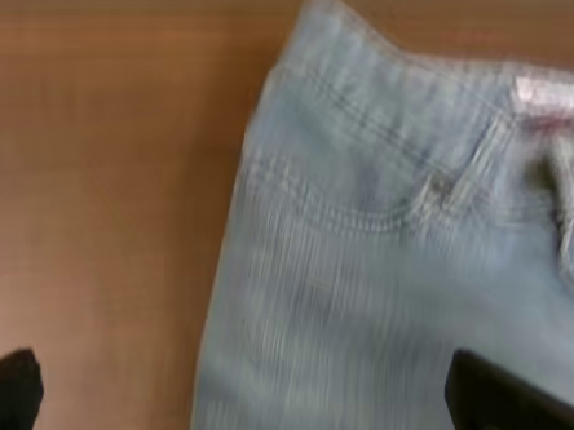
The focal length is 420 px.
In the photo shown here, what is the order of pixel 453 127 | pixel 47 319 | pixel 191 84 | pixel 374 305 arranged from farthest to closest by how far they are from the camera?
pixel 453 127 → pixel 191 84 → pixel 374 305 → pixel 47 319

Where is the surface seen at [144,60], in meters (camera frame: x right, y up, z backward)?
(-0.082, 0.088, -0.233)

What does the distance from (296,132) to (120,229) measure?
10.9 cm

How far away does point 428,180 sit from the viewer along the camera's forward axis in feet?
0.81

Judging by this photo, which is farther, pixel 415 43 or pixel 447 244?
pixel 415 43

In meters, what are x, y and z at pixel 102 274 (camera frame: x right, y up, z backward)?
(-0.085, -0.027, -0.185)

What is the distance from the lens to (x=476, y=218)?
0.805 feet

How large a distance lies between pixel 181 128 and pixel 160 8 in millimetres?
84

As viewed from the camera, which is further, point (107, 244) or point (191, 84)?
point (191, 84)

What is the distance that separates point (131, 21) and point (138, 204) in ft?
0.38

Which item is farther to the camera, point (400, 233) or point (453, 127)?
point (453, 127)

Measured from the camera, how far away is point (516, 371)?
0.712 ft

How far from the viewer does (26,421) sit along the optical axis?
83 mm

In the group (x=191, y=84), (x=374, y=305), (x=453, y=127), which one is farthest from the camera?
(x=453, y=127)

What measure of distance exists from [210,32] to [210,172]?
0.308 feet

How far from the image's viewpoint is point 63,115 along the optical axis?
0.21 metres

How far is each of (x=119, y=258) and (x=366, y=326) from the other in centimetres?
12.2

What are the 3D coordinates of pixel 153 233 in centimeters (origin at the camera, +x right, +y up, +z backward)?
(-6.5, -0.9, -19.8)

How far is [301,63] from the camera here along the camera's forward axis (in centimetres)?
25.4

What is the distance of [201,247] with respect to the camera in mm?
201

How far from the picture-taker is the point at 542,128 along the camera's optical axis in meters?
0.28

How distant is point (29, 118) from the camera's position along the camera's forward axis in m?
0.20

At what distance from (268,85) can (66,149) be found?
4.59 inches
